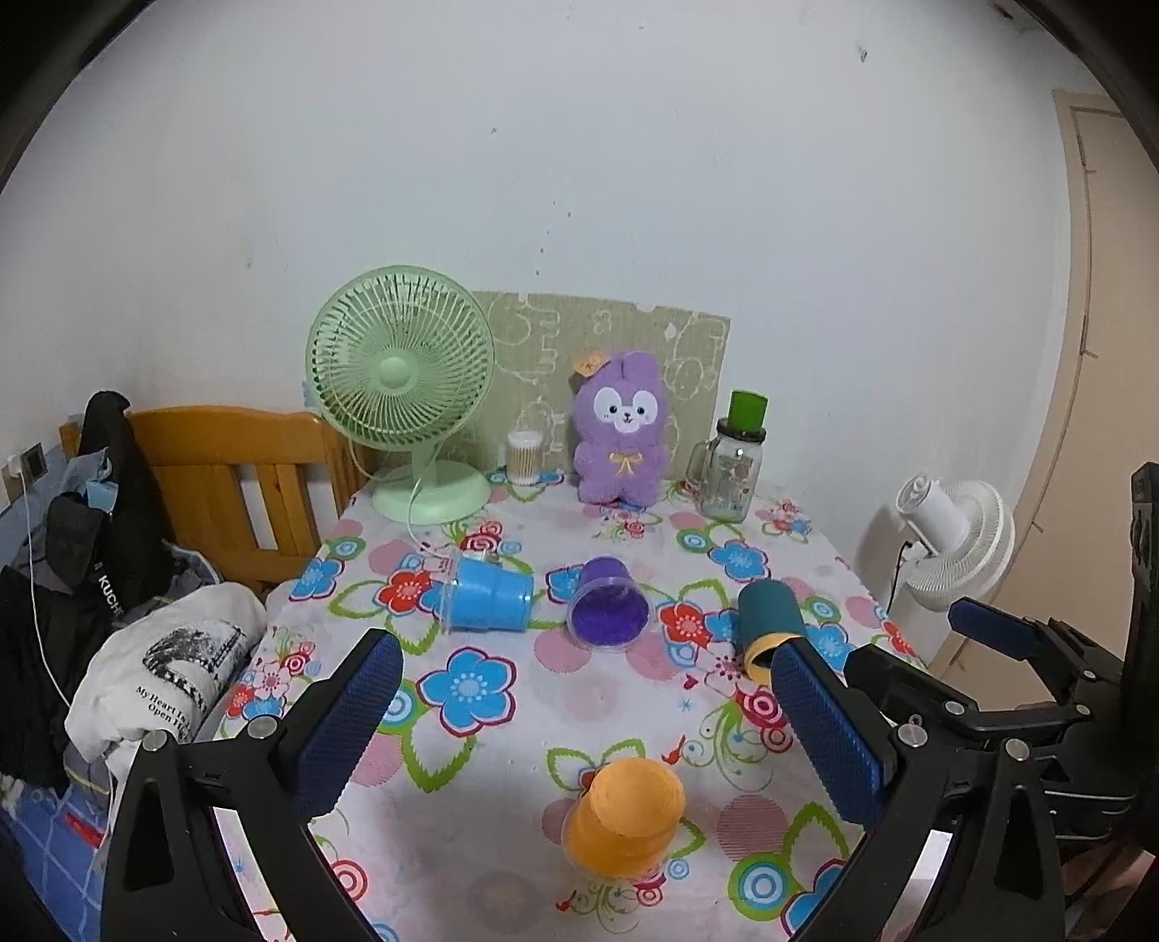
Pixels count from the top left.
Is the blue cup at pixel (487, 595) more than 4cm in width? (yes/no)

yes

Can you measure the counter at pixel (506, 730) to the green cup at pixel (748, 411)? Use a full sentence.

The distance of the counter from the green cup at pixel (748, 411) is about 48.3cm.

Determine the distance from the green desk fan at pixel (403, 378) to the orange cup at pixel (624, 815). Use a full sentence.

The orange cup at pixel (624, 815) lies at a distance from the green desk fan of about 42.8cm.

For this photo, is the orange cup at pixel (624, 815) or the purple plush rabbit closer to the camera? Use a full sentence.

Weighing the orange cup at pixel (624, 815) against the purple plush rabbit for camera distance, the nearer is the orange cup.

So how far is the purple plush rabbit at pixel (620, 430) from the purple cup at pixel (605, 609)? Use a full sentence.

The segment joining the purple plush rabbit and the purple cup at pixel (605, 609) has a length of 26.8cm.

